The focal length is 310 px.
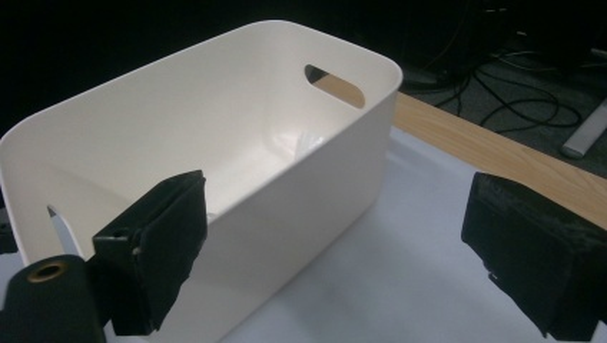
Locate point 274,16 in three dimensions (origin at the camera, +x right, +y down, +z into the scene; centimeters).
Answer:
(-12.0, -64.3, 128.8)

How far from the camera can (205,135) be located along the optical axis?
34.4 cm

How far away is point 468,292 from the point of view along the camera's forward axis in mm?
259

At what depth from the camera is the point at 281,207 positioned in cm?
19.0

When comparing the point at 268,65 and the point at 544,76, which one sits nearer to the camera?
the point at 268,65

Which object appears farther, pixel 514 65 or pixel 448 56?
pixel 514 65

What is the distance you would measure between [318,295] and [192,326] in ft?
0.354

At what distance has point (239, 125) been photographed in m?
0.370

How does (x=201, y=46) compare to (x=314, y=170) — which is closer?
(x=314, y=170)

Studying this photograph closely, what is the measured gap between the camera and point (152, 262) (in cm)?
6.4

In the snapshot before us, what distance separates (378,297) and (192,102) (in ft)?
0.838

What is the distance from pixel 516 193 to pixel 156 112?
11.70 inches

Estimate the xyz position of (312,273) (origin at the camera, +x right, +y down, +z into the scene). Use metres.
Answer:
(0.009, 0.093, 0.282)

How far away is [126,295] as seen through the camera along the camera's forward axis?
2.44 inches

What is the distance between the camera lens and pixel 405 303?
25.7cm

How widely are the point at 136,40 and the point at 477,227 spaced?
3.909 ft

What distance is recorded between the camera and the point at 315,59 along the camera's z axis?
0.309m

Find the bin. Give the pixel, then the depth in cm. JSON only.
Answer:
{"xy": [236, 135], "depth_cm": 37.4}
